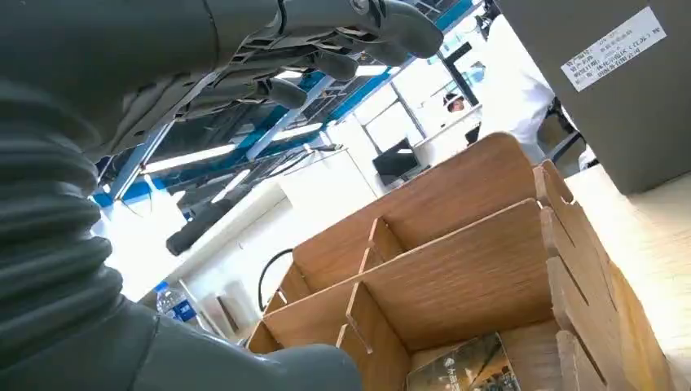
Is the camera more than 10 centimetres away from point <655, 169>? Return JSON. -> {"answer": true}
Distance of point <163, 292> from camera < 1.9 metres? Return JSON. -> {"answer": true}
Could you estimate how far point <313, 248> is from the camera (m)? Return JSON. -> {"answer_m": 0.281}
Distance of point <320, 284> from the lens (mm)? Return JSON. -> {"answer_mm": 290}
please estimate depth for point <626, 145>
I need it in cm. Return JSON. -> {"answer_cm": 31.7}
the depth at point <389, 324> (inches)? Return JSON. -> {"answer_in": 8.1}
